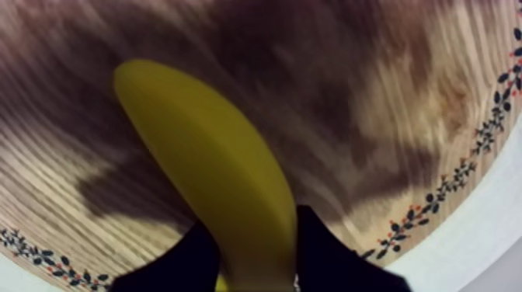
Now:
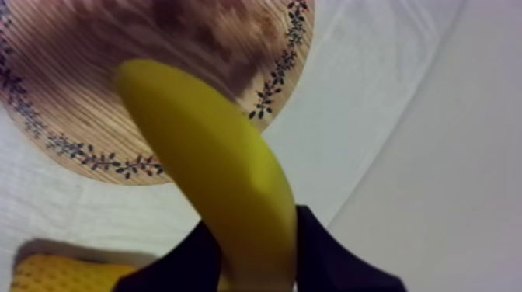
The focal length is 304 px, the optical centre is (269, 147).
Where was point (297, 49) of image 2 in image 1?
[480, 159]
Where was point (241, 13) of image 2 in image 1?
[421, 71]
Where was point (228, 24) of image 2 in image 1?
[389, 91]
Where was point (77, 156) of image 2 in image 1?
[44, 264]
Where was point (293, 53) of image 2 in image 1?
[471, 166]
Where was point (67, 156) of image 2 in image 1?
[28, 260]
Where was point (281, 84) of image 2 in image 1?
[433, 212]
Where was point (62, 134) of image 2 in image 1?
[16, 231]
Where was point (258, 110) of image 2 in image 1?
[380, 248]
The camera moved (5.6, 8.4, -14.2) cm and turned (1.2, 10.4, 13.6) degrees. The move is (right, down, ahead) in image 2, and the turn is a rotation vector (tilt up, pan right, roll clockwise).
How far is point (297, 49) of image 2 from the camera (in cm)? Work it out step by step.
Match in image 1: (480, 159)
Lens distortion: too large to triangulate
Depth ≈ 29.0 cm
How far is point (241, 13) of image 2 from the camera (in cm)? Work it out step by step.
Match in image 1: (421, 71)
Lens distortion: too large to triangulate
Depth ≈ 25.6 cm
